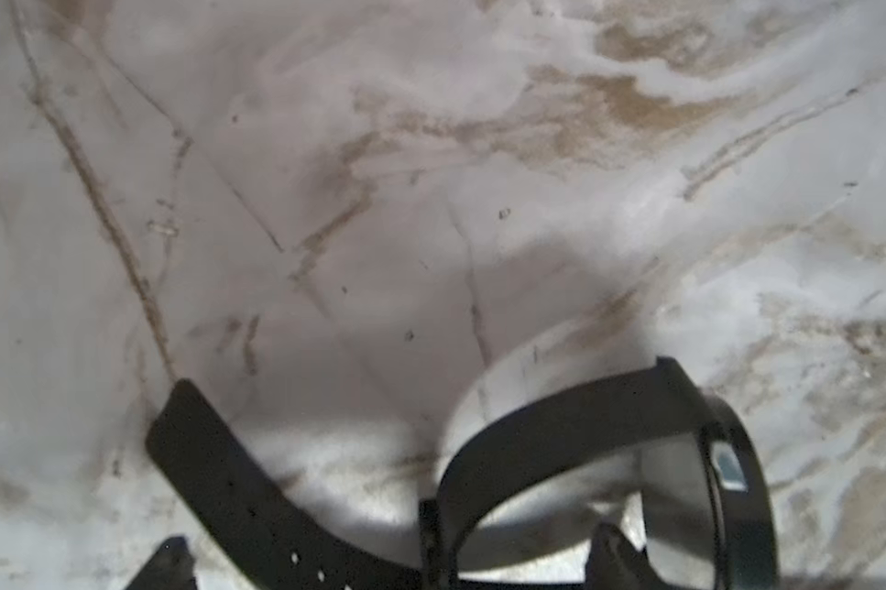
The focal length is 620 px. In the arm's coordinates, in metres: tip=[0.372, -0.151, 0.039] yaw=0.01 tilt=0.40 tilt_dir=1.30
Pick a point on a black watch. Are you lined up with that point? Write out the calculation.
Black watch: pixel (318, 548)
Spot straight below the gripper: (363, 475)
Gap right in the image ~ -0.009 m
Gap up in the image ~ -0.012 m
Image right, in the arm's axes = (cos(yaw), sin(yaw)) = (cos(0.01), sin(0.01)) = (1.000, 0.010)
Image up, in the arm's axes = (-sin(yaw), cos(yaw)) = (-0.010, 1.000)
Move = gap right * image right + gap up * image up = -0.009 * (1.000, 0.010) + (-0.012) * (-0.010, 1.000) = (-0.009, -0.012) m
Goal = tip + move = (0.372, -0.151) + (-0.009, -0.012) = (0.363, -0.163) m
Distance to move = sqrt((-0.009)**2 + (-0.012)**2) = 0.015 m
Lined up (within 0.02 m)? 0.015 < 0.02, so yes
